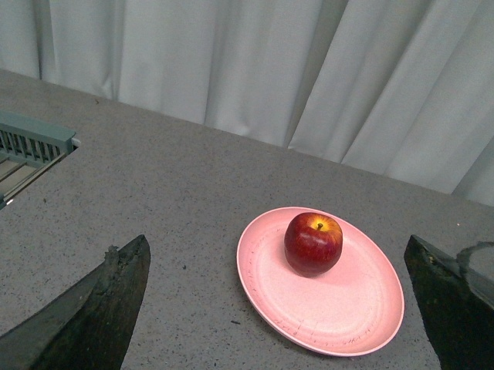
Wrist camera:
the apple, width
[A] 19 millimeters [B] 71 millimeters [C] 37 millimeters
B
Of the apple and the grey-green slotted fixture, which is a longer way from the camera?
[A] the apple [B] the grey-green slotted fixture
B
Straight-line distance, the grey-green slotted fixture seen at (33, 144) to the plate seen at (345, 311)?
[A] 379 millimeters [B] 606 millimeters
B
